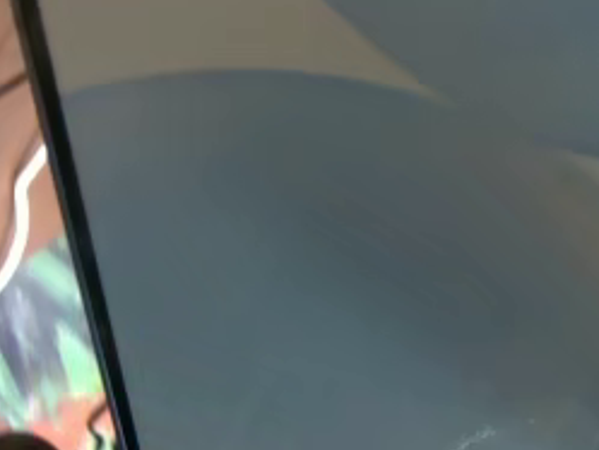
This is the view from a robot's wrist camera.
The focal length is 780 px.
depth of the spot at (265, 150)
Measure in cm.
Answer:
It's roughly 6.8 centimetres from the lens.
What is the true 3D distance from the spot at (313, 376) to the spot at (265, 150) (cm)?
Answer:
Best guess: 2.2 centimetres.
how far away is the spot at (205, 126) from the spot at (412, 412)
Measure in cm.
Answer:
That's roughly 3.2 centimetres.
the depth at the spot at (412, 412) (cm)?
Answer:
About 7.4 centimetres.
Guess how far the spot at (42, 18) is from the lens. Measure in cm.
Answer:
6.7 centimetres, roughly.
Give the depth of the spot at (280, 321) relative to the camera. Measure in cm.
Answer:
I'd say 7.3 centimetres.
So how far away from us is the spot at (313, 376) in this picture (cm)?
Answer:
The camera is 7.5 centimetres from the spot at (313, 376).
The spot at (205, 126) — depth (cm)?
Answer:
Somewhere near 6.8 centimetres.
